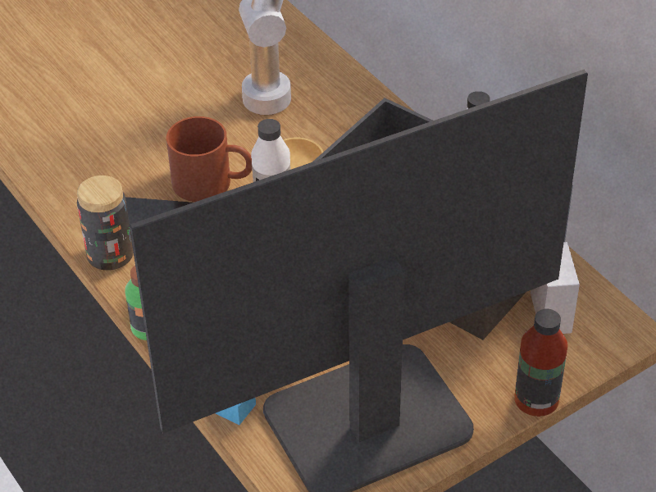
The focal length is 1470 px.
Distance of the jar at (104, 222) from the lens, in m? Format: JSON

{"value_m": 1.91}

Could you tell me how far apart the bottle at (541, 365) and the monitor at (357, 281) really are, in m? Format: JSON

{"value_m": 0.29}

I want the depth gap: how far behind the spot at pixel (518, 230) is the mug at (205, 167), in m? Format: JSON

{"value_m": 0.35}

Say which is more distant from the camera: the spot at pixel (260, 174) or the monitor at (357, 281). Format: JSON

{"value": "spot at pixel (260, 174)"}

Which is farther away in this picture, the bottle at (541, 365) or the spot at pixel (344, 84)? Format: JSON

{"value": "spot at pixel (344, 84)"}

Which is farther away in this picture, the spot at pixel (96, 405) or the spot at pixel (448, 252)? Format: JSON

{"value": "spot at pixel (96, 405)"}

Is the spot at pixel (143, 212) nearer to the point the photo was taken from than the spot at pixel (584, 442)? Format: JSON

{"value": true}

